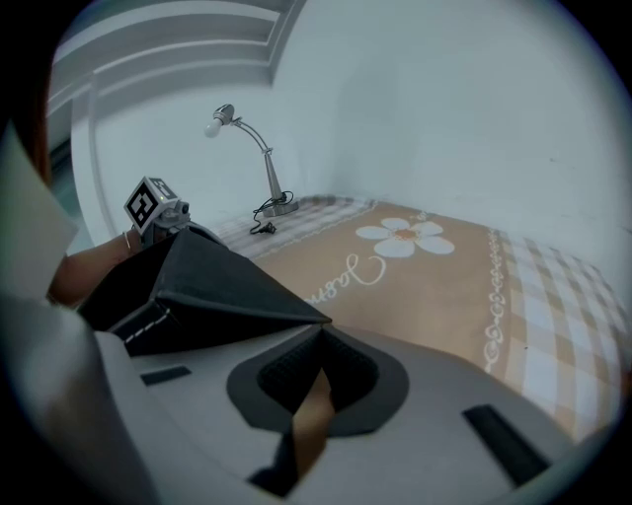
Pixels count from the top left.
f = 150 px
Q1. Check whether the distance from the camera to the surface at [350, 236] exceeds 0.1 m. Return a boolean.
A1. true

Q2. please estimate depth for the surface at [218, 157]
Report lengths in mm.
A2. around 554 mm

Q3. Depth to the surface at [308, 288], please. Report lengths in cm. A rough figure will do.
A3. around 17 cm

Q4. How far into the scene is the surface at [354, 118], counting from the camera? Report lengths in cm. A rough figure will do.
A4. around 37 cm

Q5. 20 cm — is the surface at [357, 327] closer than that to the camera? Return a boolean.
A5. true

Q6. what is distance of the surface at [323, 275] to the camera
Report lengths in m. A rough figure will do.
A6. around 0.19 m

